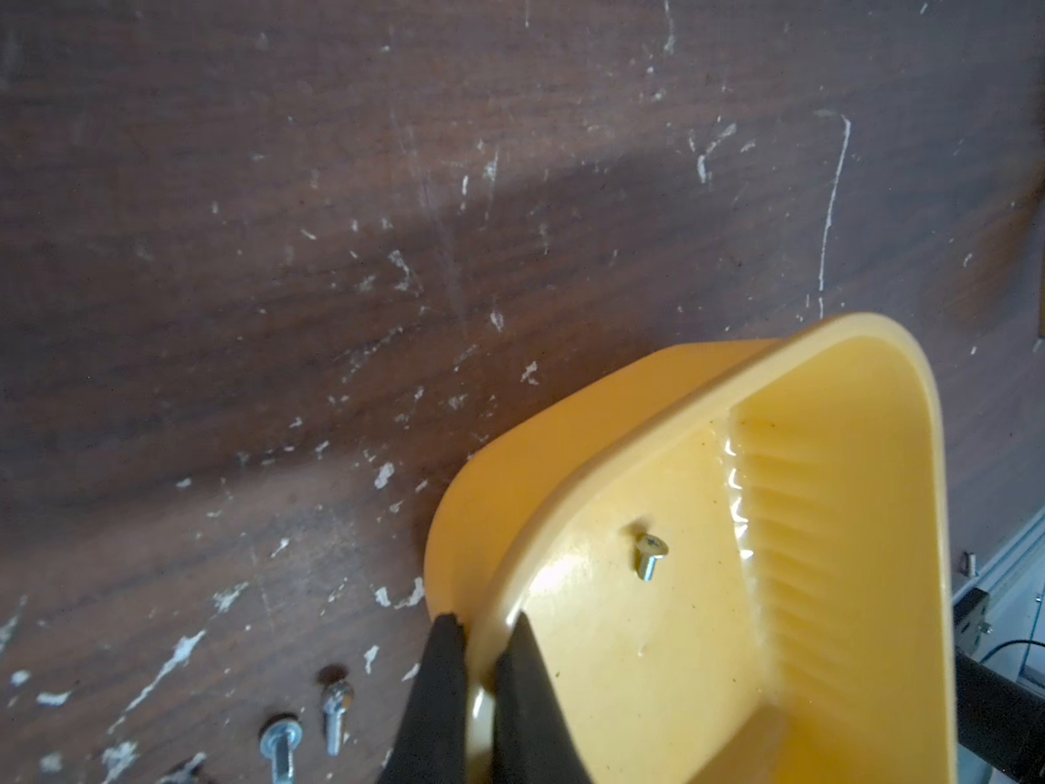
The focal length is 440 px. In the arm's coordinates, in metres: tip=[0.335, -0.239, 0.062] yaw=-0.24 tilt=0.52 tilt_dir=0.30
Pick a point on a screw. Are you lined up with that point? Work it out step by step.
Screw: at (278, 741)
Spot straight below the gripper: (400, 527)
Error right in the picture ≈ -0.040 m
Error up in the picture ≈ -0.056 m
Picture right, in the arm's axes = (cos(yaw), sin(yaw)) = (cos(-0.24), sin(-0.24)) = (0.971, -0.238)
Picture up, in the arm's axes = (-sin(yaw), cos(yaw)) = (0.238, 0.971)
Move = error right × picture right + error up × picture up = -0.040 × (0.971, -0.238) + (-0.056) × (0.238, 0.971) = (-0.052, -0.045) m
Target = tip + move = (0.335, -0.239) + (-0.052, -0.045) = (0.283, -0.284) m
Distance to move = √((-0.052)² + (-0.045)²) = 0.069 m
Lined up (within 0.02 m)? 0.069 ≥ 0.02, so no
